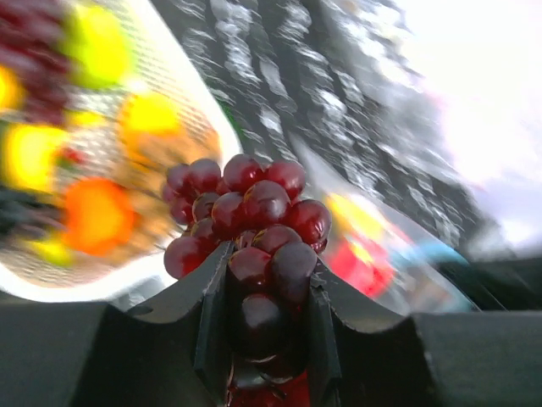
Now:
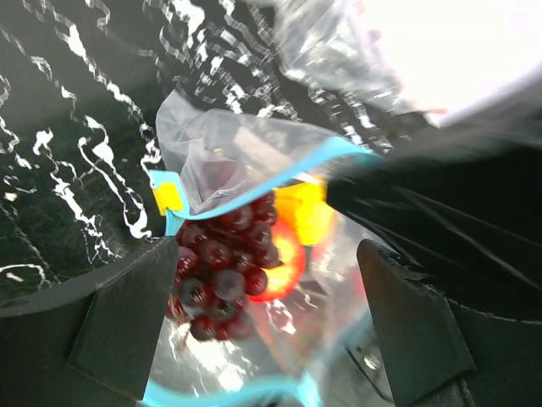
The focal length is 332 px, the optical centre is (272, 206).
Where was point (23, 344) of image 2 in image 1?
on the gripper
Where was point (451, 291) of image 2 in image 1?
on the gripper
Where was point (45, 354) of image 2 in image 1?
on the gripper
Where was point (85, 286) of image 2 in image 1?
on the gripper
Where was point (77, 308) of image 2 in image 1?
on the gripper
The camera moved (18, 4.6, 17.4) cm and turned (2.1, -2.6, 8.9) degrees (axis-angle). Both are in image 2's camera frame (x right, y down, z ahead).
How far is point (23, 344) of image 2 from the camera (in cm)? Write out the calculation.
Match in image 1: it moves with the camera, so can't triangulate
Depth by eye ≈ 5.8 cm
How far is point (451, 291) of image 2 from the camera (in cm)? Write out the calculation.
Match in image 1: it moves with the camera, so can't triangulate
Depth by eye ≈ 9.0 cm
